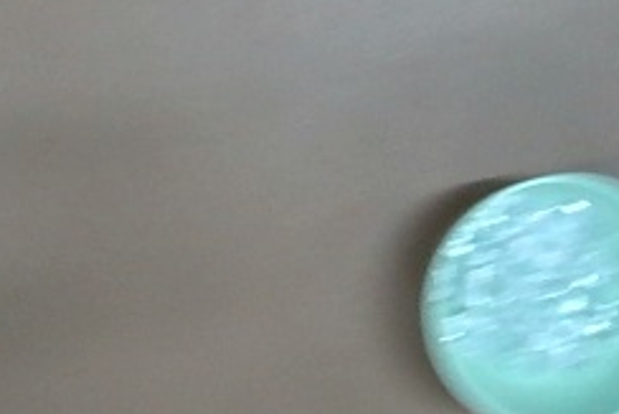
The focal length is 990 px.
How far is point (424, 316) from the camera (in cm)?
55.3
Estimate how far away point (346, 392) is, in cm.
55.5
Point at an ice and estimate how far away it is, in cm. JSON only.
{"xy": [554, 290], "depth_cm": 52.8}
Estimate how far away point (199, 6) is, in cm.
54.3
